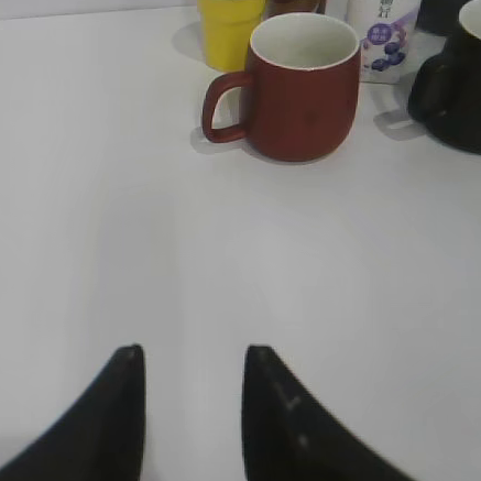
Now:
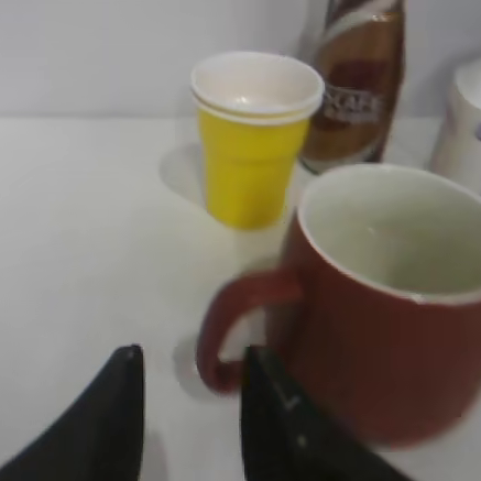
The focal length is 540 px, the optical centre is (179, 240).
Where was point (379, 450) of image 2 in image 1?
[300, 168]
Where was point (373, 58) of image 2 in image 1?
out of view
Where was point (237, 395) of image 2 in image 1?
[226, 152]
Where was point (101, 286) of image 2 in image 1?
[145, 108]
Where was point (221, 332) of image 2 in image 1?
[214, 105]
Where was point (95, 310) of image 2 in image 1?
[143, 120]
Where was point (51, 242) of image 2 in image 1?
[110, 88]
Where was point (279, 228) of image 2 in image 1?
hidden
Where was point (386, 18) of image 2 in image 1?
out of view
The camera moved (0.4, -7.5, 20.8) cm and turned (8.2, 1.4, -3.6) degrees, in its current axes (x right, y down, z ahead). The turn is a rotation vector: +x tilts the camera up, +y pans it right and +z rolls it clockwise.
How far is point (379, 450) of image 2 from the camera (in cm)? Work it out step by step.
Same point in image 1: (300, 168)
Lens distortion: small
Without the rotation = (300, 168) rotated by (-8.2, -1.4, 3.6) degrees = (287, 253)
Parallax in y = 253 - 450 = -197 px
Pixels from centre = 253 - 240 = 13 px
Depth = (focal length · move down - pixels from centre · move ahead) / parallax = (540 · (-7.5) - 13 · 20.8) / (-197) = (-4050 - 270.4) / (-197) = -4320.4 / (-197) = 21.9 cm
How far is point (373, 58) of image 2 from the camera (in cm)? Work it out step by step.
Same point in image 1: out of view, so can't triangulate
Estimated depth ≈ 31.9 cm
